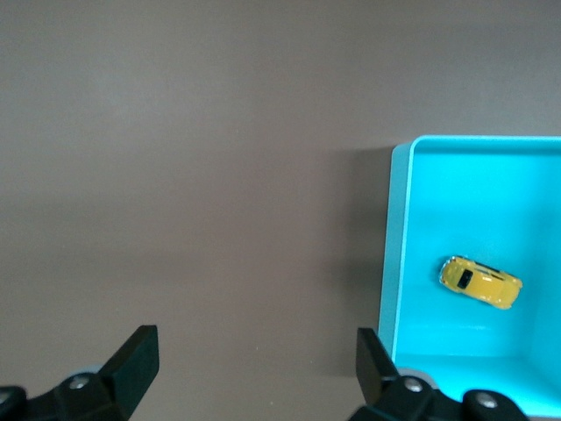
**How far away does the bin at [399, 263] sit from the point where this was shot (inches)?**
about 13.9 inches

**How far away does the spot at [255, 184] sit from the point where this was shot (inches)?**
about 17.8 inches

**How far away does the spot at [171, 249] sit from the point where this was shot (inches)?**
about 18.7 inches

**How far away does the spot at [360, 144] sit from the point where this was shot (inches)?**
about 17.2 inches

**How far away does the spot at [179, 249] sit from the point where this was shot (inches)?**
about 18.7 inches

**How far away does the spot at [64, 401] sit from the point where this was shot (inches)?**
about 3.8 inches

